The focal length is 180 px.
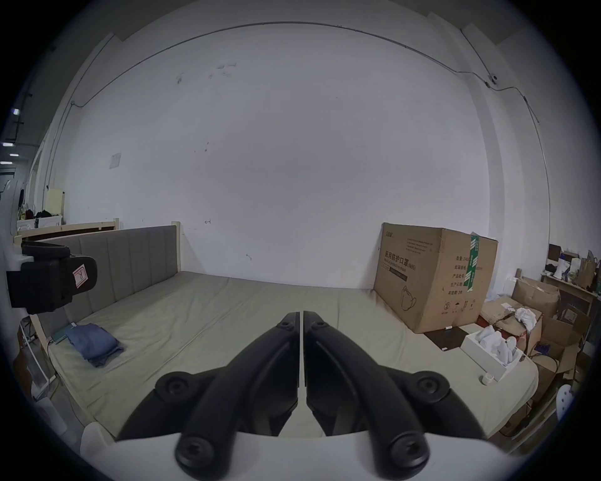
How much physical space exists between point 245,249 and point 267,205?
33.6 centimetres

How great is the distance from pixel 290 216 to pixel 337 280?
55.6cm

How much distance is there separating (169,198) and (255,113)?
94.6 centimetres

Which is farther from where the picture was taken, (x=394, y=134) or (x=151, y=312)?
(x=394, y=134)

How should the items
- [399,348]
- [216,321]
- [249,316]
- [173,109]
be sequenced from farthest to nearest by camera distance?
1. [173,109]
2. [249,316]
3. [216,321]
4. [399,348]

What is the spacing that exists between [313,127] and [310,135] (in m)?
0.072

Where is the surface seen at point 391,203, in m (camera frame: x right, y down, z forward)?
(0.661, -0.276, 1.172)

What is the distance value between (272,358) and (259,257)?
46.83 inches

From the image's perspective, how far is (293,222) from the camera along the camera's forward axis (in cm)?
119.2

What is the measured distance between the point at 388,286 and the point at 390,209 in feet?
1.817

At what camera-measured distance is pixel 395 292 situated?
92.6cm

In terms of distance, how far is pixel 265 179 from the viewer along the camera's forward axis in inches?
45.48

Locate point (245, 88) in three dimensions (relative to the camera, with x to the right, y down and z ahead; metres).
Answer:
(-0.450, -1.250, 1.060)

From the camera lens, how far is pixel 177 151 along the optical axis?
110.7 cm

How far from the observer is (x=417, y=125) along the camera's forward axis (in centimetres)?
107.7

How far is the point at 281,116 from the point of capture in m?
1.100

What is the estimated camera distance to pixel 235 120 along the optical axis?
1095 mm

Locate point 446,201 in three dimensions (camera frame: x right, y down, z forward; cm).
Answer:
(122.7, -32.8, 114.1)

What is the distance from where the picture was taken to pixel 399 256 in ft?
3.085

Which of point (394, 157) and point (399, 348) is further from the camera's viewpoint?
point (394, 157)

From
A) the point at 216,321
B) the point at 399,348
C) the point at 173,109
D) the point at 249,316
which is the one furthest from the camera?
the point at 173,109

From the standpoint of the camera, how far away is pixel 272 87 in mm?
1066

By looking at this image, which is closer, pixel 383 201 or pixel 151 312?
pixel 151 312
